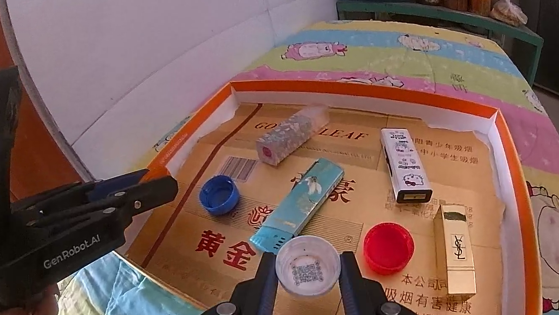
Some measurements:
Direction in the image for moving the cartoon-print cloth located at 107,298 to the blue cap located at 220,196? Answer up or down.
Up
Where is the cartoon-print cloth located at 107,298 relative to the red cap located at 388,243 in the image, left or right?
Left
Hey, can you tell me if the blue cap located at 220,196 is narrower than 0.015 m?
No
